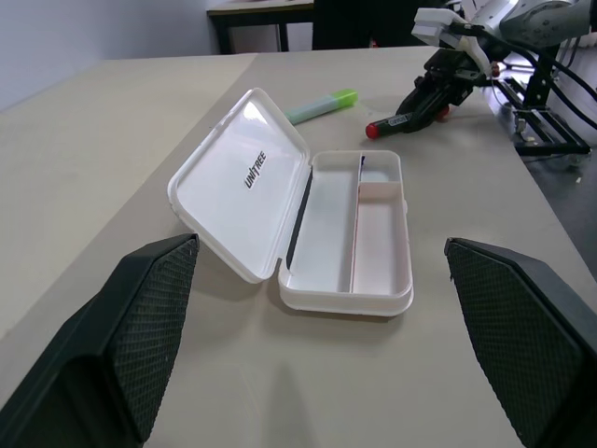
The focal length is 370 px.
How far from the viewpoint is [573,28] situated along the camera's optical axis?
1.180 ft

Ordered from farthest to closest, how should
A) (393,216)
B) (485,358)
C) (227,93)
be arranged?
1. (227,93)
2. (393,216)
3. (485,358)

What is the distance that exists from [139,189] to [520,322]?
39.1cm

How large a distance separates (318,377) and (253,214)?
0.115 m

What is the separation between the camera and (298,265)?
0.867 ft

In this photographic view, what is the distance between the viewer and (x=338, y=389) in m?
0.194

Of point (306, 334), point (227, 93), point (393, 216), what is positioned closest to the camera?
point (306, 334)

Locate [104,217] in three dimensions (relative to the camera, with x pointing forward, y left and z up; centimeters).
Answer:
(35.3, 18.9, 0.8)

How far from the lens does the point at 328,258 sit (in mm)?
270

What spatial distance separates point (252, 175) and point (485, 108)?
353 millimetres

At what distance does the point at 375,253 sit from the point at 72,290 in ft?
0.762

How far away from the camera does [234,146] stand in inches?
10.61

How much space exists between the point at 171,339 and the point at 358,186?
10.72 inches

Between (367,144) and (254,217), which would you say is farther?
(367,144)

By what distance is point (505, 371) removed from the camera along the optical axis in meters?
0.074

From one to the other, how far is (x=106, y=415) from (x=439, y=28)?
0.447 meters

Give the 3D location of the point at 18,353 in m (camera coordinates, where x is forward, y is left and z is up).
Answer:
(0.233, 0.181, -0.083)

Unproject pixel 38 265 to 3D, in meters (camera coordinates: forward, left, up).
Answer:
(0.304, 0.218, -0.034)

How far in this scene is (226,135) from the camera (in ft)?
0.869

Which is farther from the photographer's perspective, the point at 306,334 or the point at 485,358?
the point at 306,334

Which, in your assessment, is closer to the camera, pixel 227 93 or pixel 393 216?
pixel 393 216

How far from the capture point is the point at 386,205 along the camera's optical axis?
12.52 inches

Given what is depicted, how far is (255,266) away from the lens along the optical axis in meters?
0.231
